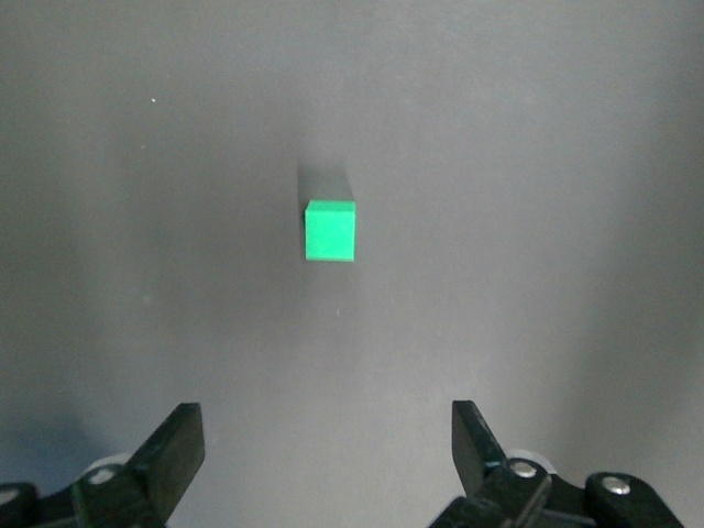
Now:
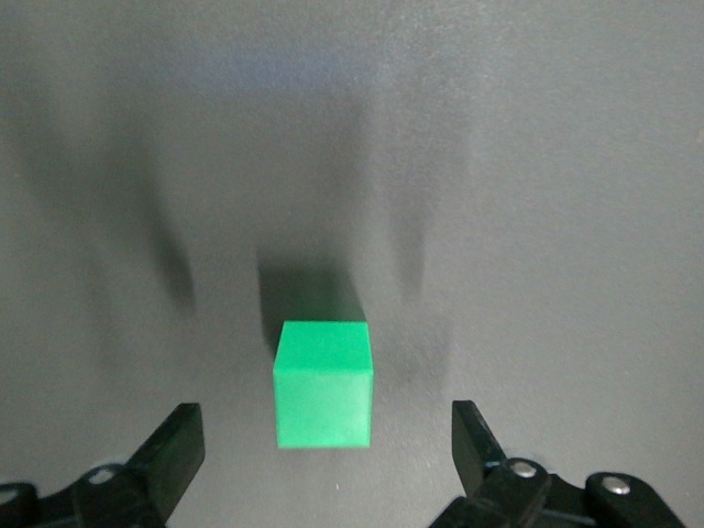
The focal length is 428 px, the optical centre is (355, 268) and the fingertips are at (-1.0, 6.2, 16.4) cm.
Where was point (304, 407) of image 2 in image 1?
[320, 232]
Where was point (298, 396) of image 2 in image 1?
[317, 226]
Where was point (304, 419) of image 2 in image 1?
[319, 239]
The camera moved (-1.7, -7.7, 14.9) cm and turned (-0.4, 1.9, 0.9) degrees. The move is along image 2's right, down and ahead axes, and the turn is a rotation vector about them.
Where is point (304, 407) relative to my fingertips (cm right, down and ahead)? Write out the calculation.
Match in image 1: (320, 232)
Lens distortion: small
With the camera's turn undone = (320, 232) rotated by (0.4, -1.9, -0.9) degrees = (305, 230)
Parallax in y = 230 - 407 = -177 px
Pixels from centre = 230 - 268 = -38 px
Depth = (focal length × move down - pixels from centre × move ahead) / parallax = (428 × (-7.7) - (-38) × 14.9) / (-177) = (-3295.6 - (-566.2)) / (-177) = -2729.4 / (-177) = 15.4 cm
Right of the camera = (x - centre x) × depth / focal length = (304 - 355) × 15.4 / 428 = -1.8 cm
Down from the camera = (y - centre y) × depth / focal length = (407 - 268) × 15.4 / 428 = 5.0 cm
Offset = (right, down, depth) - fingertips = (-1.8, 5.0, 15.4) - (-1.0, 6.2, 16.4) = (-0.8, -1.2, -1.0) cm
Would the fingertips close on that exact spot? maybe
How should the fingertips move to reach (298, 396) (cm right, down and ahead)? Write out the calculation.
Match in image 1: (317, 226)
Lens distortion: small
With the camera's turn undone = (317, 226) rotated by (0.4, -1.9, -0.9) degrees = (302, 224)
Parallax in y = 224 - 396 = -172 px
Pixels from centre = 224 - 268 = -44 px
Depth = (focal length × move down - pixels from centre × move ahead) / parallax = (428 × (-7.7) - (-44) × 14.9) / (-172) = (-3295.6 - (-655.6)) / (-172) = -2640 / (-172) = 15.3 cm
Right of the camera = (x - centre x) × depth / focal length = (298 - 355) × 15.3 / 428 = -2.0 cm
Down from the camera = (y - centre y) × depth / focal length = (396 - 268) × 15.3 / 428 = 4.6 cm
Offset = (right, down, depth) - fingertips = (-2.0, 4.6, 15.3) - (-1.0, 6.2, 16.4) = (-1.0, -1.6, -1.1) cm
Would the fingertips close on that exact spot? maybe
